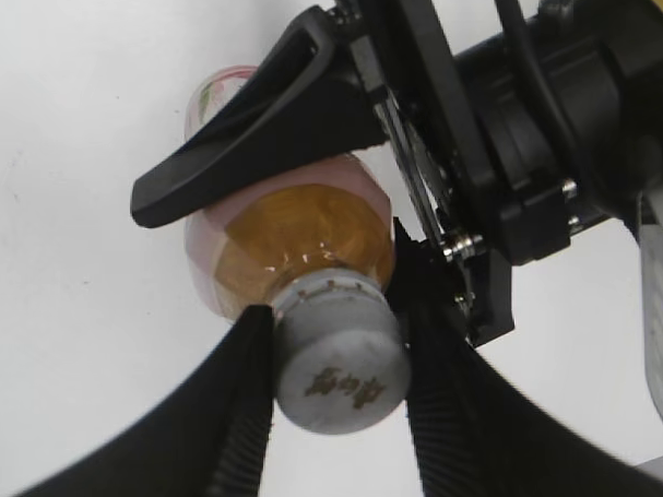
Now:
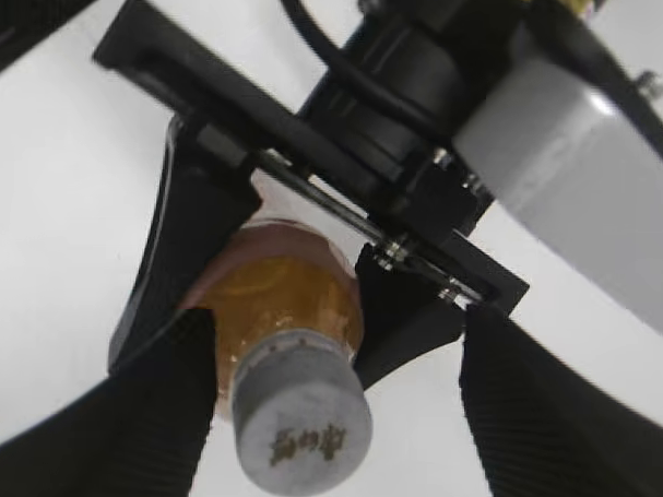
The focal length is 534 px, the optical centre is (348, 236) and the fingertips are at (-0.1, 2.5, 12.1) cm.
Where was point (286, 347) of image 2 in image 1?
[343, 286]
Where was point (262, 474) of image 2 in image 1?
[293, 400]
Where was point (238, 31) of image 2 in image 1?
out of view
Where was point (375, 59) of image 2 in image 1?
[556, 63]
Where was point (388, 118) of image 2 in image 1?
[535, 125]
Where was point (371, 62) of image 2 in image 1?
[551, 64]
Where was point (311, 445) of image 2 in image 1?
[349, 389]
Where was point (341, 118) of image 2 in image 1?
[497, 102]
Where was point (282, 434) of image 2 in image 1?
[328, 371]
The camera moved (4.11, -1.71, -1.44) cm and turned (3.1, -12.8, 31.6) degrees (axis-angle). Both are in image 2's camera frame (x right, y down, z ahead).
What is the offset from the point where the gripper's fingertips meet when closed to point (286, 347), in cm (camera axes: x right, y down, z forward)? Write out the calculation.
Match in image 1: (343, 286)
Lens distortion: small
Without the rotation = (343, 286) rotated by (-3.1, 12.8, -31.6) degrees = (495, 278)
Disparity in x = 495 − 286 = 209 px
Pixels from centre = 495 − 348 = 147 px
Depth = (focal length × move right − pixels from centre × move ahead) / disparity = (534 × 4.11 − 147 × (-1.44)) / 209 = (2194.74 − (-211.68)) / 209 = 2406.42 / 209 = 11.5 cm
Right of the camera = (x − centre x) × depth / focal length = (286 − 348) × 11.5 / 534 = -1.3 cm
Down from the camera = (y − centre y) × depth / focal length = (347 − 236) × 11.5 / 534 = 2.4 cm
From the fingertips = (right, down, depth) − fingertips = (-1.3, 2.4, 11.5) − (-0.1, 2.5, 12.1) = (-1.2, -0.1, -0.6) cm
Between the fingers? yes
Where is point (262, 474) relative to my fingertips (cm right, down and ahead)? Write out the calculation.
Match in image 1: (293, 400)
Lens distortion: small
Without the rotation = (293, 400) rotated by (-3.1, 12.8, -31.6) degrees = (513, 406)
Disparity in x = 513 − 262 = 251 px
Pixels from centre = 513 − 348 = 165 px
Depth = (focal length × move right − pixels from centre × move ahead) / disparity = (534 × 4.11 − 165 × (-1.44)) / 251 = (2194.74 − (-237.6)) / 251 = 2432.34 / 251 = 9.7 cm
Right of the camera = (x − centre x) × depth / focal length = (262 − 348) × 9.7 / 534 = -1.6 cm
Down from the camera = (y − centre y) × depth / focal length = (474 − 236) × 9.7 / 534 = 4.3 cm
From the fingertips = (right, down, depth) − fingertips = (-1.6, 4.3, 9.7) − (-0.1, 2.5, 12.1) = (-1.5, 1.8, -2.4) cm
Between the fingers? maybe
